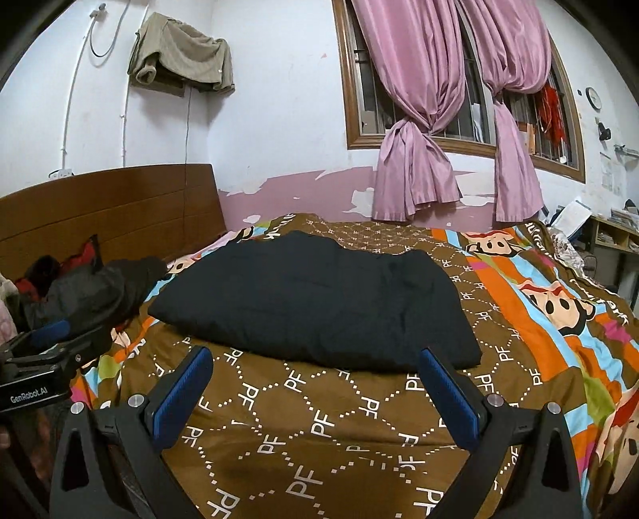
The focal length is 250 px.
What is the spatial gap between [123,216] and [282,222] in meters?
0.77

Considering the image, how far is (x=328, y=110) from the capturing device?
116.3 centimetres

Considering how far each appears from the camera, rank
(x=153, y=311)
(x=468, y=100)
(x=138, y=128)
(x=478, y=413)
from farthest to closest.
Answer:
1. (x=468, y=100)
2. (x=138, y=128)
3. (x=153, y=311)
4. (x=478, y=413)

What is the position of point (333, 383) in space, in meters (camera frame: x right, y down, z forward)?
(0.023, 0.142, 0.310)

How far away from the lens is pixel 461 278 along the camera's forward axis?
1.775 feet

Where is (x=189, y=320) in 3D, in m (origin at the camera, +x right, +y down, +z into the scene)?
(-0.199, 0.066, 0.343)

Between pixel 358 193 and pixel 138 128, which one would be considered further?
pixel 358 193

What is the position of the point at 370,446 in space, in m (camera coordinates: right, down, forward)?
(0.060, 0.186, 0.222)

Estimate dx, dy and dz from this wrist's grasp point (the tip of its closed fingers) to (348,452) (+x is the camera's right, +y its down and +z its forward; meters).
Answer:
(0.030, 0.134, 0.065)

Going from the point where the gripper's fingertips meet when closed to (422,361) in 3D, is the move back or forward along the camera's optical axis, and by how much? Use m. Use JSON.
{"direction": "back", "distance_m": 0.025}

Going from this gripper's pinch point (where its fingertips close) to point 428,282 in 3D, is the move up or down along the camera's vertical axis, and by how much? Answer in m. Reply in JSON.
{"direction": "up", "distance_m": 0.030}

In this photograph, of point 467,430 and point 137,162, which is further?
point 137,162

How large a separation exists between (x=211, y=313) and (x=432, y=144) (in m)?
1.33

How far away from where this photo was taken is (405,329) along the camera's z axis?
30.5 cm

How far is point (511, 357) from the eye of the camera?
272 mm

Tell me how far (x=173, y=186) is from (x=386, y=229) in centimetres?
111.6

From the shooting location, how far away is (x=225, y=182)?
1462 mm

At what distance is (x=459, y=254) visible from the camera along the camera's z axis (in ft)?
2.12

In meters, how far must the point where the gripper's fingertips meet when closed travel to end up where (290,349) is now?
0.20

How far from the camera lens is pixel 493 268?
1.785 feet

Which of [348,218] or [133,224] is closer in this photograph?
[133,224]

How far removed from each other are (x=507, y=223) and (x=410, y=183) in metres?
0.66

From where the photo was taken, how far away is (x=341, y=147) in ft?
4.05

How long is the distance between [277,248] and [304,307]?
16.4cm

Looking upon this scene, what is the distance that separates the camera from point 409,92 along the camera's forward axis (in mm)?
976

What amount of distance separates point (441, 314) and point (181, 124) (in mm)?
1585

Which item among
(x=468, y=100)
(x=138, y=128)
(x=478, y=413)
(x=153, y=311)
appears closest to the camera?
(x=478, y=413)
